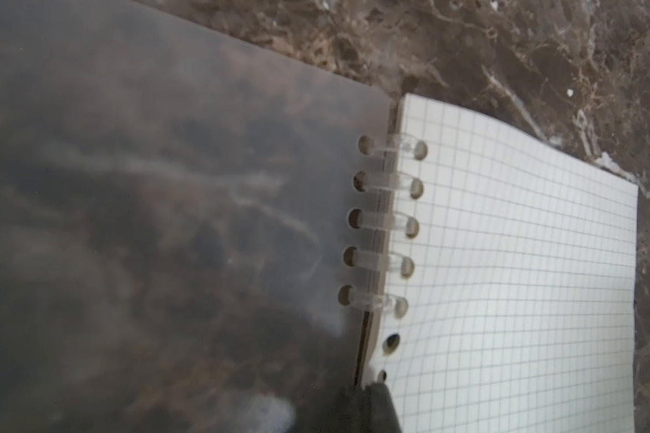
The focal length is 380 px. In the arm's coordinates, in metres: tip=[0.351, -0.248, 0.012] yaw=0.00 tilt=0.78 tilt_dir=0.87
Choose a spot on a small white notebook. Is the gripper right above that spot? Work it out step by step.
Small white notebook: at (509, 365)
Going straight down, the gripper lands at: (349, 396)
Gap right in the picture ~ 0.061 m
Gap up in the picture ~ -0.002 m
Picture right, in the arm's axes = (cos(yaw), sin(yaw)) = (cos(0.00), sin(0.00)) = (1.000, 0.000)
Picture up, in the arm's axes = (-sin(yaw), cos(yaw)) = (0.000, 1.000)
Move = gap right * picture right + gap up * picture up = 0.061 * (1.000, 0.000) + (-0.002) * (0.000, 1.000) = (0.061, -0.002) m
Target = tip + move = (0.351, -0.248) + (0.061, -0.002) = (0.412, -0.250) m
Distance to move = sqrt(0.061**2 + (-0.002)**2) = 0.061 m
Lined up (within 0.02 m)? 0.061 >= 0.02, so no
